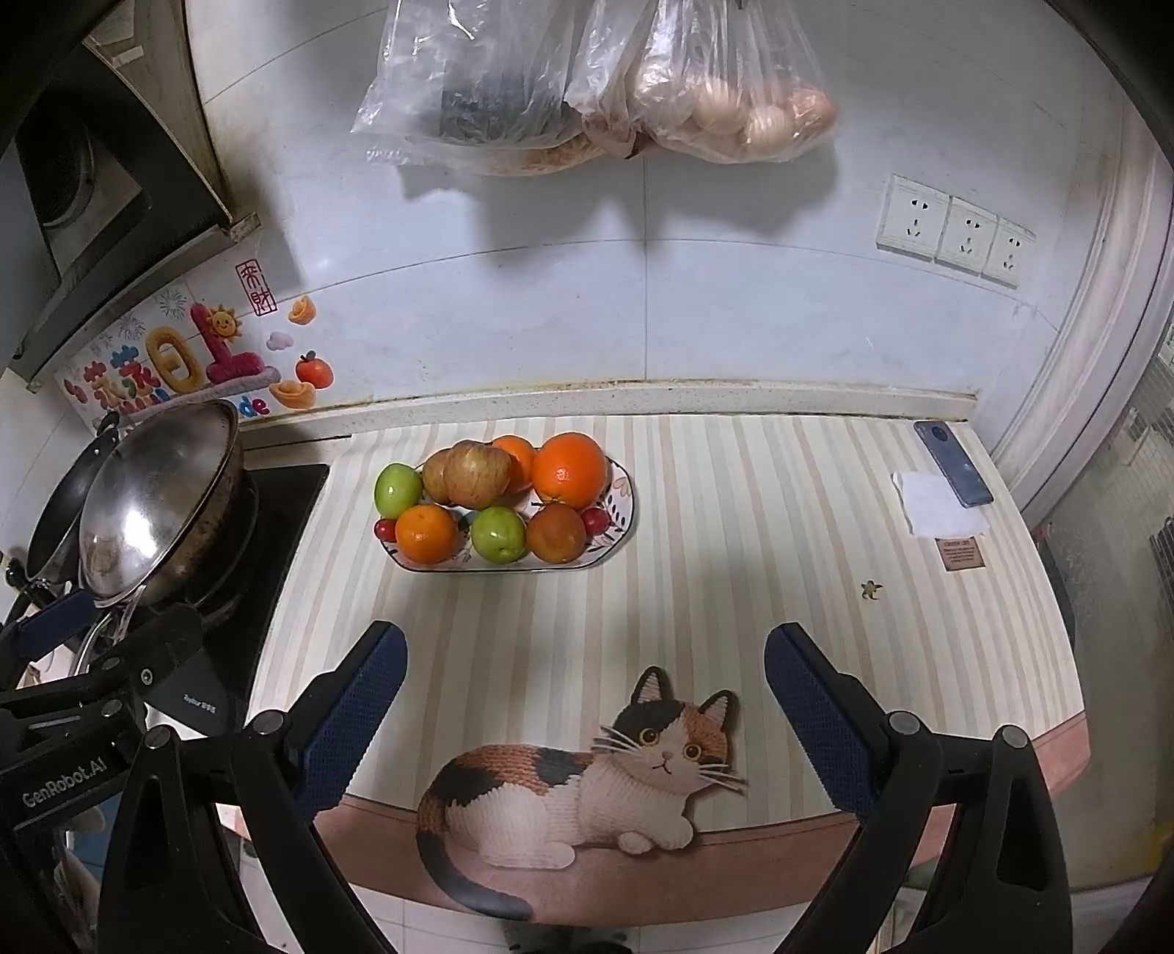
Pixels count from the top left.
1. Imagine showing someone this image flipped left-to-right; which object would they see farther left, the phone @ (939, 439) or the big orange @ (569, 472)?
the phone
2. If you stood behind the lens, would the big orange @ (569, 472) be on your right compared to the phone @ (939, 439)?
no
